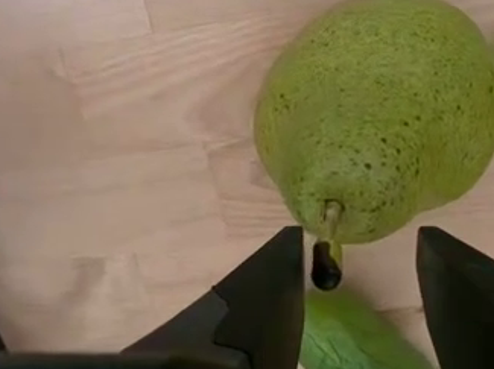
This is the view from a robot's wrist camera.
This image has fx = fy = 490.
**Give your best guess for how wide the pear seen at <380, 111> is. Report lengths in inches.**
Somewhere near 3.0 in.

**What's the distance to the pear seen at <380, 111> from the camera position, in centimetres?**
The pear seen at <380, 111> sits about 12.2 cm away.

